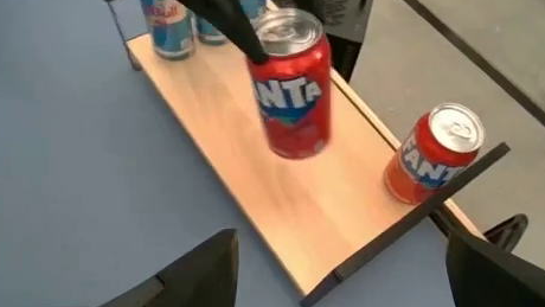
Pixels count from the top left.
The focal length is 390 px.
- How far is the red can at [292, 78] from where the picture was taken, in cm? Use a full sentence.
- The distance between the lens and the red can at [292, 78] is 27.6 cm.
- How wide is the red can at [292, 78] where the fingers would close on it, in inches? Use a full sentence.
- The red can at [292, 78] is approximately 2.3 in in width.
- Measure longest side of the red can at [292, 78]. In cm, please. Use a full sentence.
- The maximum extent of the red can at [292, 78] is roughly 12.1 cm.
